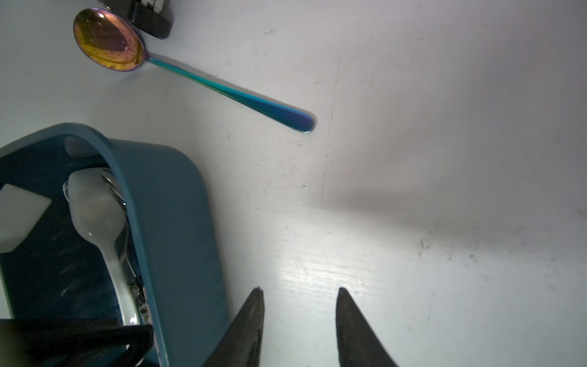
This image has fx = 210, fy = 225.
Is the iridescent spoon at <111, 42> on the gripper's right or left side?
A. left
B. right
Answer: A.
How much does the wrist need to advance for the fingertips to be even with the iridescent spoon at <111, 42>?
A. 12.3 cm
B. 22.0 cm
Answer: A.
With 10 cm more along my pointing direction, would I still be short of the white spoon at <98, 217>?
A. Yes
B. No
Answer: B.
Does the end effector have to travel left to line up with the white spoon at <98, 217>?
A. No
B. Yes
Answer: B.
